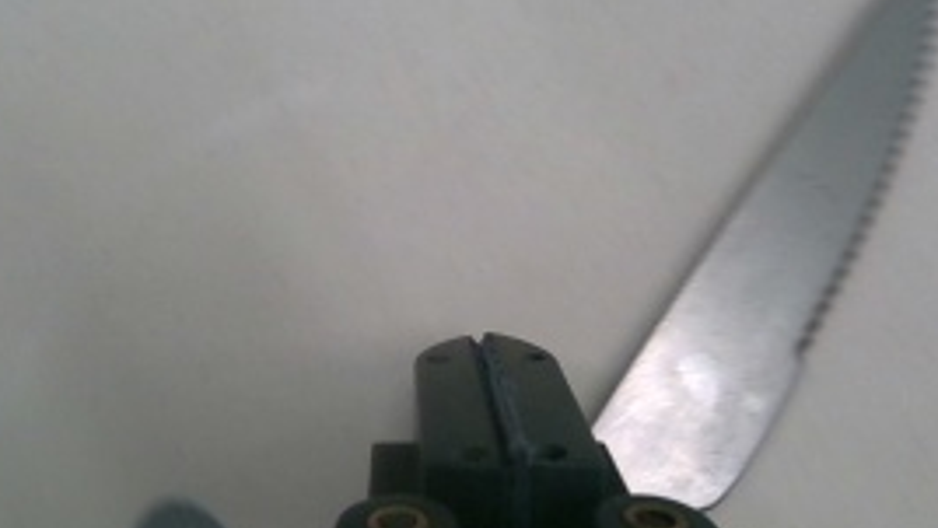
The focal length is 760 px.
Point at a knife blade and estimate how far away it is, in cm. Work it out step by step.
Position in the image: (792, 270)
Edge pixels: (749, 189), (855, 257)
Size in the image = sqrt((855 - 749)^2 + (257 - 189)^2) = 126 px
Actual size ≈ 1.8 cm
Distance = focal length * actual size / size in the image = 760 * 1.8 / 126 = 10.9 cm
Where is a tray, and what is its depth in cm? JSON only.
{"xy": [22, 201], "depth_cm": 12.6}
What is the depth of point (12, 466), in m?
0.116
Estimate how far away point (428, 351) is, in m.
0.113
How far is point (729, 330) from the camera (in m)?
0.110
